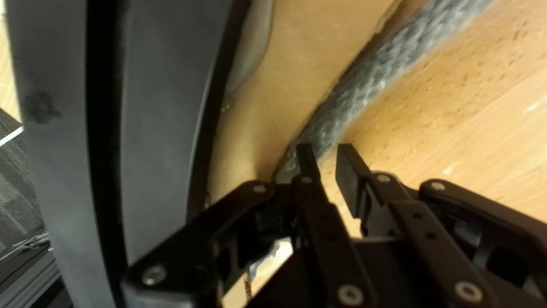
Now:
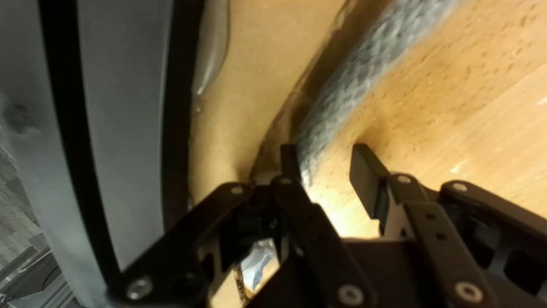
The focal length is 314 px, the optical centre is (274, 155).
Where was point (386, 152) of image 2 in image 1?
[384, 153]
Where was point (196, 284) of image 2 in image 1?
on the gripper
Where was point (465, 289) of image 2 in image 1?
on the gripper
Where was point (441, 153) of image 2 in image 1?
[436, 155]
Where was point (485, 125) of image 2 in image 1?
[477, 130]
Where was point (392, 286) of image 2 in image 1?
on the gripper
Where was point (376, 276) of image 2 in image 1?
on the gripper
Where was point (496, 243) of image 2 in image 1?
on the gripper
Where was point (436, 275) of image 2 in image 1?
on the gripper
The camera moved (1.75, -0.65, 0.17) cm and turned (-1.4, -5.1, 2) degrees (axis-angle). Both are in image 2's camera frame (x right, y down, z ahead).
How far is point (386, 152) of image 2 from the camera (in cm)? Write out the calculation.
Same point in image 1: (384, 153)
Lens distortion: small
Corrected for the turn = (384, 153) rotated by (1.4, 5.1, -2) degrees = (416, 141)
Parallax in x = 416 - 386 = 30 px
Pixels from centre = 416 - 274 = 142 px
Depth = (focal length * move right - pixels from centre * move ahead) / parallax = (314 * 1.75 - 142 * 0.17) / 30 = (549.5 - 24.14) / 30 = 525.36 / 30 = 17.5 cm
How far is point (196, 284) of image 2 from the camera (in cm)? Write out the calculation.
Same point in image 1: it moves with the camera, so can't triangulate
Depth by eye ~ 8.2 cm
